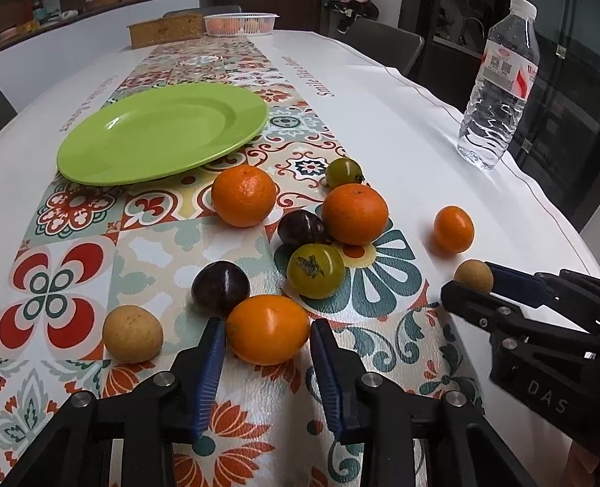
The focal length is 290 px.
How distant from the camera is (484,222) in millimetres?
220

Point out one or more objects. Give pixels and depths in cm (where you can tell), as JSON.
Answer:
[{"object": "small tan fruit", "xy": [474, 275], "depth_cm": 14.9}, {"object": "wicker box", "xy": [165, 31], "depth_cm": 69.0}, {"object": "empty green plate", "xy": [163, 135], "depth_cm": 24.6}, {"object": "water bottle", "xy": [499, 85]}]

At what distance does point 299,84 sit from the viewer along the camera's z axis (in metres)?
0.387

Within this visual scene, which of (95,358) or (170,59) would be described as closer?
(95,358)

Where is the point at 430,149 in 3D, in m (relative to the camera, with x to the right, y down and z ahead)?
(0.153, -0.109, 0.296)

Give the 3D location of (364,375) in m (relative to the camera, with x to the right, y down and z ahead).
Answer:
(0.021, 0.040, 0.080)

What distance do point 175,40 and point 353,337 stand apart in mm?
1037

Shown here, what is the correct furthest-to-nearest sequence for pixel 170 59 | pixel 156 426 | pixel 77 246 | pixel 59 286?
pixel 170 59 > pixel 77 246 > pixel 59 286 > pixel 156 426

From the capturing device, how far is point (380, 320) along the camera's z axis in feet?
0.480

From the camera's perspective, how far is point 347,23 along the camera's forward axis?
161.6 cm

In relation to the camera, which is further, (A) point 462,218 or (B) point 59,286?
(A) point 462,218

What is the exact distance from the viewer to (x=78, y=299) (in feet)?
0.423

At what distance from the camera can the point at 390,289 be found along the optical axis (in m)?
0.162

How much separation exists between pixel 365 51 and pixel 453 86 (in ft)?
5.565

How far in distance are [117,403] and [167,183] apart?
180mm

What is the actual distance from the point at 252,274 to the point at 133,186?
0.131 meters

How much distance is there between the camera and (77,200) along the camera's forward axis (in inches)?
7.20

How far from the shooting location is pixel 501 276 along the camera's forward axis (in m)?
0.152
